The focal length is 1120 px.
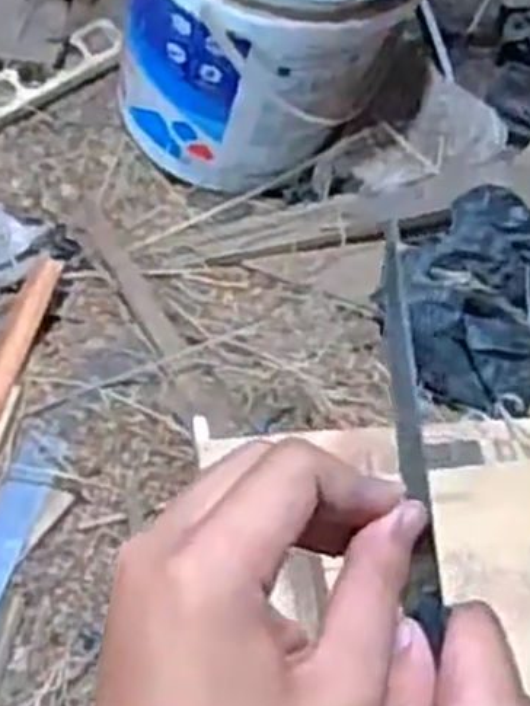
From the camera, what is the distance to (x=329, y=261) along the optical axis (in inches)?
45.71

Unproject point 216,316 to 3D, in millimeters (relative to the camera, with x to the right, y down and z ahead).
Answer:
(-49, -37, 1120)

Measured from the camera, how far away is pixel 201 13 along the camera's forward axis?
38.54 inches

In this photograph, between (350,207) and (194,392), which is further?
(350,207)

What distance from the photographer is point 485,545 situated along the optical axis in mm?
690

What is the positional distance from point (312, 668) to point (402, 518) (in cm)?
5.4

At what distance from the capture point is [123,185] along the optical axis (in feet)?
4.011

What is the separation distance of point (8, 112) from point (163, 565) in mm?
1021

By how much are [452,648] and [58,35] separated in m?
1.067

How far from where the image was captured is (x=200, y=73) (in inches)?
42.20

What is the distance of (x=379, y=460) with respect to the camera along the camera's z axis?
777mm

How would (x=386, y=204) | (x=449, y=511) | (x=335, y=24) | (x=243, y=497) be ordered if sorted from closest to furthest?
(x=243, y=497) → (x=449, y=511) → (x=335, y=24) → (x=386, y=204)

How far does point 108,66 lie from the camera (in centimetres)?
126.3

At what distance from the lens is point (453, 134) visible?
118.9 cm

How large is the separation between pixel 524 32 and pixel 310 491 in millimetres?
1121

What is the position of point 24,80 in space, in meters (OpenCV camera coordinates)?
(-0.274, -0.310, 1.257)

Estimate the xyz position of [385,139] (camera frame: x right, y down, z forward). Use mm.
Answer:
(130, -232, 1199)

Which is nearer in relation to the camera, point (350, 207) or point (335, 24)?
point (335, 24)

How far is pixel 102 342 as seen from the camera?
3.528 ft

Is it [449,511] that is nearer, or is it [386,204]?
[449,511]

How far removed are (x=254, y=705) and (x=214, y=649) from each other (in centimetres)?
1.9

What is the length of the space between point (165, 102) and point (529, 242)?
1.300 feet

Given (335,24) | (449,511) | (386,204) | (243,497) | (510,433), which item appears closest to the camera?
(243,497)
